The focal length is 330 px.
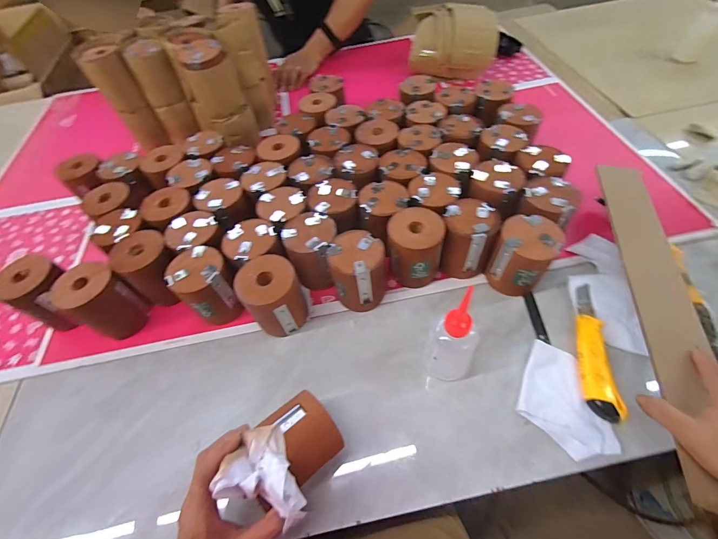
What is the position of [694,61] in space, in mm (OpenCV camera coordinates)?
(876, -544, 870)

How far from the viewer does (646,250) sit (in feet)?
1.525

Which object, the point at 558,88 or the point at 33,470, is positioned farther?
the point at 558,88

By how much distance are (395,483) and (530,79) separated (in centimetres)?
98.9

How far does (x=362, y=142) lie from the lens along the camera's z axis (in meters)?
0.602

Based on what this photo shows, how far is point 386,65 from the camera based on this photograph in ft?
3.409

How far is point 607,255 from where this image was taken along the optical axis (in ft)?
1.717

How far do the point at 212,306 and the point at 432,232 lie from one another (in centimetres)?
33.6

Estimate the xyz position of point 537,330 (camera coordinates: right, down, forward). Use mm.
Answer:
(257, 88, 480)

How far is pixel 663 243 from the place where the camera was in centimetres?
47.4

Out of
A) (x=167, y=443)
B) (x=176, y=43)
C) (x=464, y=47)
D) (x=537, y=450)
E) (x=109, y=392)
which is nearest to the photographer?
(x=537, y=450)

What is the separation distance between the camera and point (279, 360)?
1.584 feet

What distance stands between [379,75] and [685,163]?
30.08 inches

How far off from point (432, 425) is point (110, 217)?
1.945ft

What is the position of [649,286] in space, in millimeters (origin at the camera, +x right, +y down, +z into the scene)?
(376, 21, 431)

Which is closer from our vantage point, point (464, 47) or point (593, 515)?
point (464, 47)

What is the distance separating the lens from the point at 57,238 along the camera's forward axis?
68.2 centimetres

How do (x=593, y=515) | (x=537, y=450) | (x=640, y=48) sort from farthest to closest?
(x=640, y=48) > (x=593, y=515) > (x=537, y=450)

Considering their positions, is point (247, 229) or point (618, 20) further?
point (618, 20)

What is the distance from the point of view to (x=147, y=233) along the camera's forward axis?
503 millimetres

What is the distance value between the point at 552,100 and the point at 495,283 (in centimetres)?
61.4

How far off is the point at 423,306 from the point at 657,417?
0.931 feet

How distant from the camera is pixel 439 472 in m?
0.389
